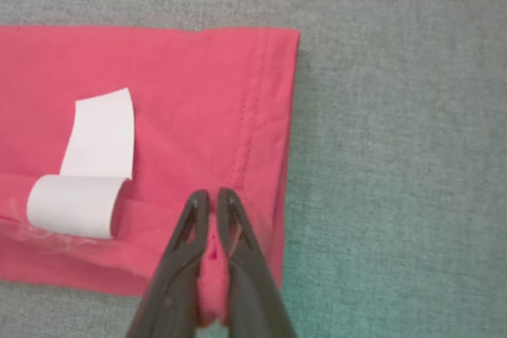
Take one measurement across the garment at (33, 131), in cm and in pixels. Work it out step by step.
Physical span ≈ 12.1 cm
Opposite edges: (29, 282), (36, 26)
Span in the image = sqrt((36 - 29)^2 + (282 - 26)^2) = 256 px
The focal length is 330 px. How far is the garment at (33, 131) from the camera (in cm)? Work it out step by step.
Depth = focal length * physical span / span in the image = 330 * 12.1 / 256 = 15.6 cm
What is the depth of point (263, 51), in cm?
13.2
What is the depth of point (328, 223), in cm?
13.2
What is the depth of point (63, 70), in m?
0.150
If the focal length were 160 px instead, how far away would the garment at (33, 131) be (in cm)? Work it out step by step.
Depth = focal length * physical span / span in the image = 160 * 12.1 / 256 = 7.6 cm
